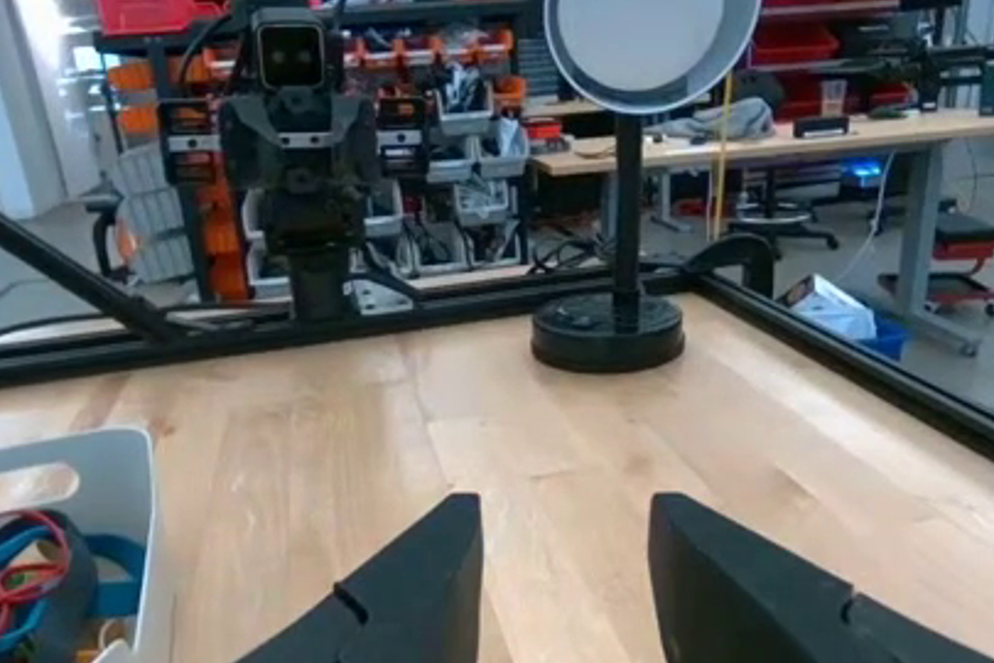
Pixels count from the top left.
Would moving the gripper 20 cm in its pointing direction leave it still before the desk lamp at x=654, y=1? (Y/N)
Y
Which way is the desk lamp at x=654, y=1 from the fingertips, left or right, and how far? I need it in centimetres. A rough figure will do. Number only. Positive means right.
9
Relative to the claw's center line in the wrist camera, how far up or down is the desk lamp at x=654, y=1? I need it in centimetres. A rough figure will do. Number only. Count up as positive.
10
